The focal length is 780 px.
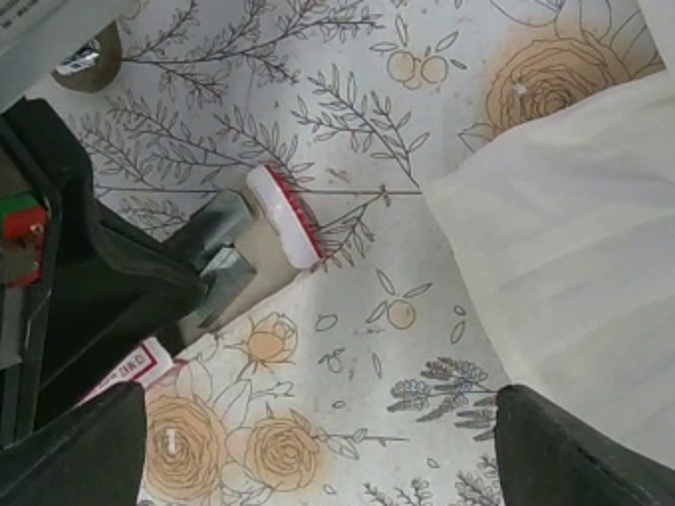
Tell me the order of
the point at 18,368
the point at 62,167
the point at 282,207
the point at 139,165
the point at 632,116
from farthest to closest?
the point at 139,165 > the point at 282,207 > the point at 632,116 > the point at 18,368 > the point at 62,167

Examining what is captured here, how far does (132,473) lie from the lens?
0.14 metres

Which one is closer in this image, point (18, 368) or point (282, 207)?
point (18, 368)

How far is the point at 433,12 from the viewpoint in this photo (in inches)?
9.46

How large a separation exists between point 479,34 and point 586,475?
167 millimetres

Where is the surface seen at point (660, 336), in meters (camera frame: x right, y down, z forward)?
(0.087, 0.023, 0.210)

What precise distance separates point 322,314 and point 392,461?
0.05 metres

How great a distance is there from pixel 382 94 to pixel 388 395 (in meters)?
0.10

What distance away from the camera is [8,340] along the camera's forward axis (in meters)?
0.16

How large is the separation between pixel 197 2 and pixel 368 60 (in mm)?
65

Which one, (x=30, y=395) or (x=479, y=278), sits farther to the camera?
(x=479, y=278)

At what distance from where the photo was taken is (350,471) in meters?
0.26

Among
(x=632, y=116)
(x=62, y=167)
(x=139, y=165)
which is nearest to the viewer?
(x=62, y=167)

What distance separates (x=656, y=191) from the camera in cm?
20.8

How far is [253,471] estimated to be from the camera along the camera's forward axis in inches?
10.50

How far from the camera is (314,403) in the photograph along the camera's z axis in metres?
0.26

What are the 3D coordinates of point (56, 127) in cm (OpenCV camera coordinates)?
(-5.7, -2.5, 15.9)

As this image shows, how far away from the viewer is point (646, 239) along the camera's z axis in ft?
0.68

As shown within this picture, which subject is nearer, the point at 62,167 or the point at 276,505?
the point at 62,167

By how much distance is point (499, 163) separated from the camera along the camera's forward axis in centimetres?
21.6

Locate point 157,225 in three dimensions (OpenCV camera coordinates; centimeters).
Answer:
(-6.4, -1.0, 27.6)

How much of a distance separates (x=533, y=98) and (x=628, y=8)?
34 millimetres

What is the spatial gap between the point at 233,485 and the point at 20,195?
0.519 ft
